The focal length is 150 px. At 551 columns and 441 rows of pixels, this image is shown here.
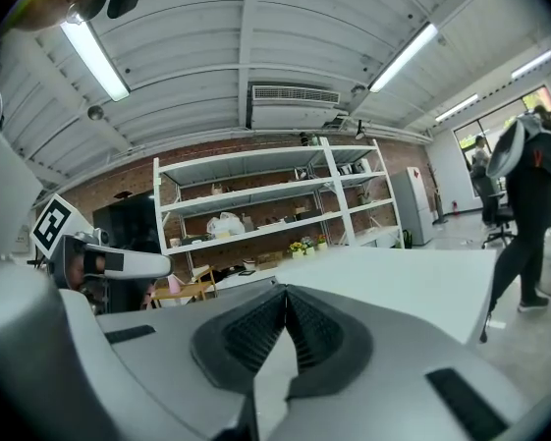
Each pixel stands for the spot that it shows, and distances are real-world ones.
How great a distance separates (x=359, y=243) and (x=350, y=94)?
2.489m

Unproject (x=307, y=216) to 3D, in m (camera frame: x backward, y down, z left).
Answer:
(-1.585, -0.042, -0.351)

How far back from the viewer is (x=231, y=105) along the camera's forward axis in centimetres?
186.4

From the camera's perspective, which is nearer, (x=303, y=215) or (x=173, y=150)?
(x=303, y=215)

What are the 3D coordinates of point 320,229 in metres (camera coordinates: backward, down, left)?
(-2.266, 0.142, -0.707)

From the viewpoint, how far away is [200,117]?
1.929 meters

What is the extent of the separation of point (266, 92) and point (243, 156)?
928 millimetres

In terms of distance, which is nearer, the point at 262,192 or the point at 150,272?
the point at 150,272

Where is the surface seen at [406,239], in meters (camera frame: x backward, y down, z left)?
(-2.300, 0.387, -2.531)

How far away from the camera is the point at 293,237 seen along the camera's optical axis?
2.186 m

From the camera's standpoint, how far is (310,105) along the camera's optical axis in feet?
6.074

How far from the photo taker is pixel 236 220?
155.7cm

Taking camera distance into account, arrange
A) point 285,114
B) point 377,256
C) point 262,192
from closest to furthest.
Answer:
point 377,256 → point 262,192 → point 285,114

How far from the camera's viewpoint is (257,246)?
6.890ft

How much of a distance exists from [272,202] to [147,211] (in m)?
1.696

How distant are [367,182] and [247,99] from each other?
8.156ft

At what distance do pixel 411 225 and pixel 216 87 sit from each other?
3.974 meters

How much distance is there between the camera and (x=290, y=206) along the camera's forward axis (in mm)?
2229

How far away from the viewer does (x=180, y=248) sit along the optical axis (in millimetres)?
1326

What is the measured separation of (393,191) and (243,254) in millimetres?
3103

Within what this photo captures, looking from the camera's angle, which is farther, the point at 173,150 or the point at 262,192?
the point at 173,150

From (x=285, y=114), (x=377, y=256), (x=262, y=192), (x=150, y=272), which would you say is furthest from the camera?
(x=285, y=114)

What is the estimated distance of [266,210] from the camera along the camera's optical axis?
2.165m
